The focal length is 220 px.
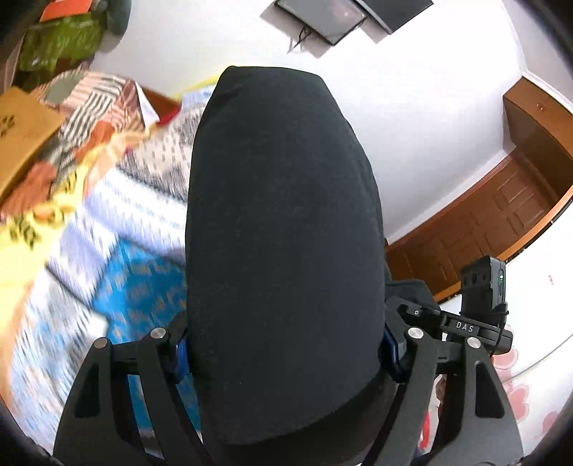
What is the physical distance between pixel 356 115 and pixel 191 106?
1132 mm

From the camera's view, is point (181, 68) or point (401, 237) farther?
point (401, 237)

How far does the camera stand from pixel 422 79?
3.089 ft

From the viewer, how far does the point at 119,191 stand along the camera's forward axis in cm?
29.9

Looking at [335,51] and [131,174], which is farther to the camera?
[335,51]

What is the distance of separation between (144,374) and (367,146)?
1611 mm

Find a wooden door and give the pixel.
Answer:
(501, 215)

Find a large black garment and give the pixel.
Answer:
[283, 215]

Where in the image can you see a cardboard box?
(22, 136)

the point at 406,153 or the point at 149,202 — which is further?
the point at 406,153

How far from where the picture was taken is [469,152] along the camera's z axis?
4.479ft

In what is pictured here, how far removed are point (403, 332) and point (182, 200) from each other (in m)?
0.385

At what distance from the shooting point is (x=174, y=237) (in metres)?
0.341

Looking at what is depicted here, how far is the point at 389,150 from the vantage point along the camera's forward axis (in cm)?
141.4

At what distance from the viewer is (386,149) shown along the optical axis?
4.619 ft

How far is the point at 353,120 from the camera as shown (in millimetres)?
1234

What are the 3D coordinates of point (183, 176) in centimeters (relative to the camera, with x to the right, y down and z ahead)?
(-18.8, -9.9, 35.7)

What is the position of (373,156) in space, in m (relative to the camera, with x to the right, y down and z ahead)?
(0.627, -0.542, 1.462)

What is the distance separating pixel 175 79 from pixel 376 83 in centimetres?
117.1

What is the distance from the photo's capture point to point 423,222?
6.568 feet
